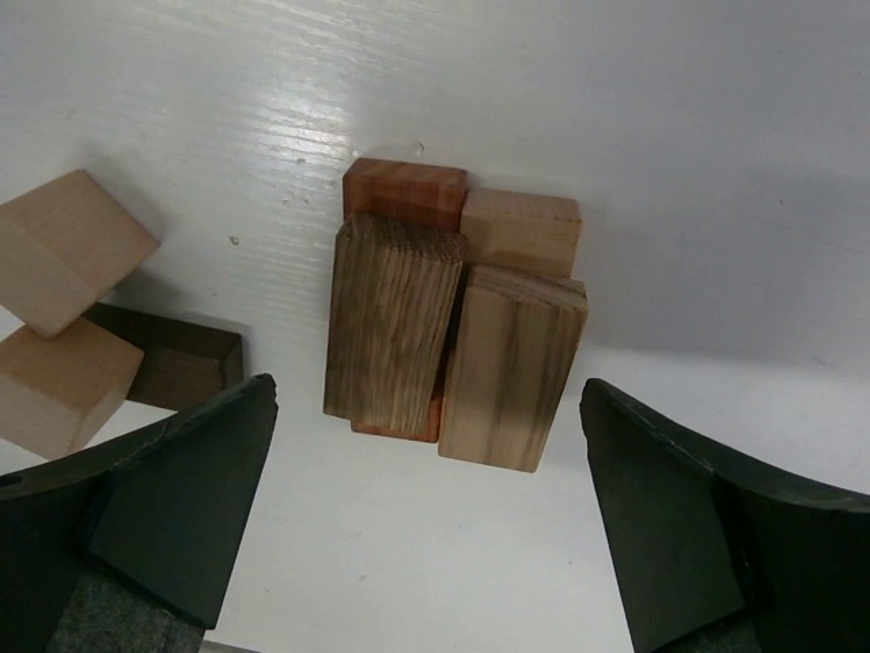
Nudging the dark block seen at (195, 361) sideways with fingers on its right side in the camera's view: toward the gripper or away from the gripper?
away from the gripper

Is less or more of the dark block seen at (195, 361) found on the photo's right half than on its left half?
less

